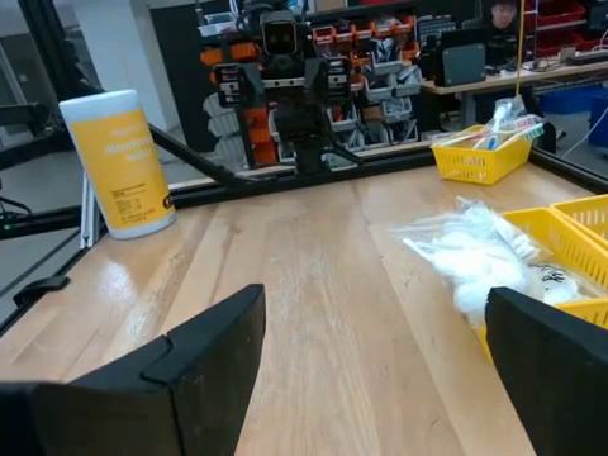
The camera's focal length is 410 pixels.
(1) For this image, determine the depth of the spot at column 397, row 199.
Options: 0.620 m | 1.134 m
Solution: 0.620 m
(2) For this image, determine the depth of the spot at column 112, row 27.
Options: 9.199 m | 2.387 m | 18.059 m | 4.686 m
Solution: 4.686 m
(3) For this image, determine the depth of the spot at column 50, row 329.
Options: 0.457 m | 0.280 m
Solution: 0.457 m
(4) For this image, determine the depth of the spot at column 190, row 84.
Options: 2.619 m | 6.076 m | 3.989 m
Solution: 3.989 m
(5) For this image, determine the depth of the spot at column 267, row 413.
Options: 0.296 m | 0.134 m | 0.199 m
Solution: 0.296 m
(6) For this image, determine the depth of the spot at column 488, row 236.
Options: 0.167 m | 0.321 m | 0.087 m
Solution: 0.321 m
